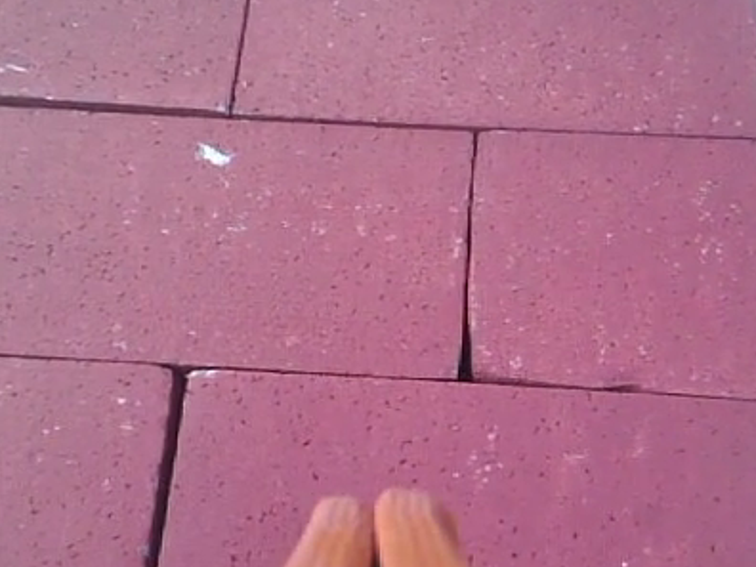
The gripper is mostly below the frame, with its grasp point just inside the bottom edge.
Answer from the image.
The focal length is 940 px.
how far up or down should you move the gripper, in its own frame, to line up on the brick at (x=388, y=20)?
47 mm up
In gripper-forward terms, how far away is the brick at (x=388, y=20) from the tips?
365 mm
